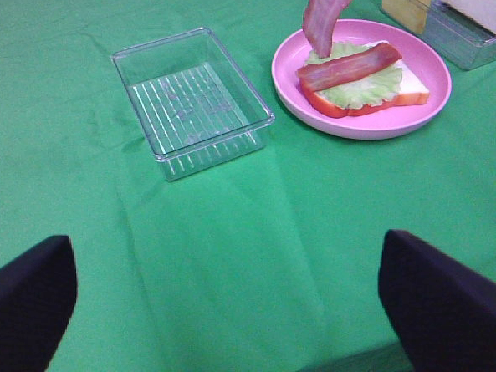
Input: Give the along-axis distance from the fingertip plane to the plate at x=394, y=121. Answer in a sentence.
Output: The forward offset of the plate at x=394, y=121 from the gripper's fingertips along the approach axis is 356 millimeters.
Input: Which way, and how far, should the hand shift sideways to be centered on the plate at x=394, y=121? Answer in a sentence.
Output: Compared with the fingertips, the plate at x=394, y=121 sits off to the side by 199 millimeters to the right.
